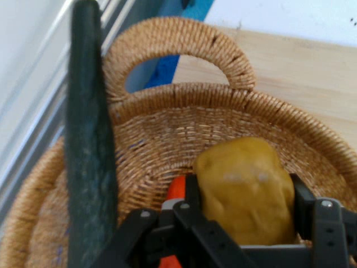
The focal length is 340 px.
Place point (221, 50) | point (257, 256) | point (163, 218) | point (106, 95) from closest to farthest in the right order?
1. point (257, 256)
2. point (163, 218)
3. point (221, 50)
4. point (106, 95)

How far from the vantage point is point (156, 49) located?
0.670 ft

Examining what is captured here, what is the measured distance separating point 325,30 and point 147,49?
21.8cm

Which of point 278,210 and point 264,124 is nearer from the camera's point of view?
point 278,210

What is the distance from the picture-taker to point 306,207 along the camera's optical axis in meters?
0.143

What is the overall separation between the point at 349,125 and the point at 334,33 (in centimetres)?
10.1

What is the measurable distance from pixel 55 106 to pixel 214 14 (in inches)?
7.94

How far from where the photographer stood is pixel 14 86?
15.48 inches

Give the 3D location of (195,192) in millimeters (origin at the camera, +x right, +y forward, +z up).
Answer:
(7, 153, -27)

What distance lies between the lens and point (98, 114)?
0.221 meters

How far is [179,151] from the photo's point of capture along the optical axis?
29.1cm

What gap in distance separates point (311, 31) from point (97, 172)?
0.255 metres

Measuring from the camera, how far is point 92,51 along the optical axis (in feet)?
0.706

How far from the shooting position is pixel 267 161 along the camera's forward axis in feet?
0.520

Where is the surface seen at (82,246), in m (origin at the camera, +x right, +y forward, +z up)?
(-0.063, 0.223, -0.073)

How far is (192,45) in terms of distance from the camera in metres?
0.202

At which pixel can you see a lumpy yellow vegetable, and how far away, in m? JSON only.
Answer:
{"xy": [242, 186], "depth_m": 0.151}

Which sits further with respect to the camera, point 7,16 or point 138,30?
point 7,16
